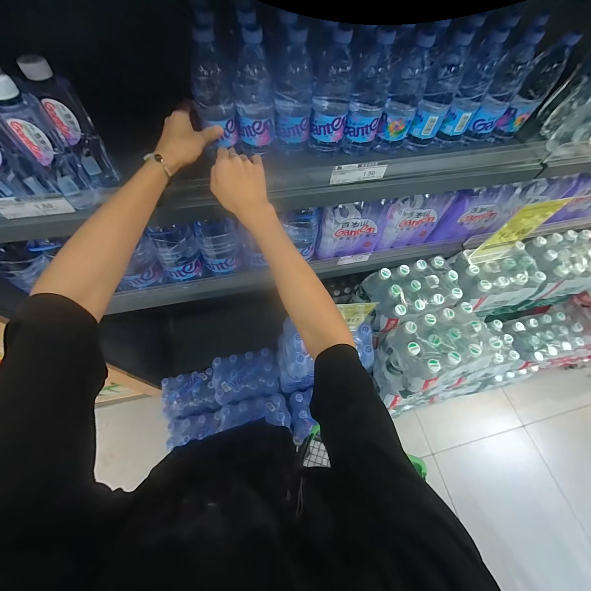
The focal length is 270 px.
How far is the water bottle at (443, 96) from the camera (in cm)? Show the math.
Edges: (461, 29), (418, 149)
True size ≈ 24.8 cm
Size in pixels = √((461 − 418)² + (149 − 29)²) = 127 px
Depth = focal length × true size ÷ size in pixels = 270 × 24.8 ÷ 127 = 52.7 cm
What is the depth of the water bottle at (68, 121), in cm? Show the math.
Edges: (28, 55), (116, 185)
True size ≈ 24.7 cm
Size in pixels = √((116 − 28)² + (185 − 55)²) = 157 px
Depth = focal length × true size ÷ size in pixels = 270 × 24.7 ÷ 157 = 42.5 cm
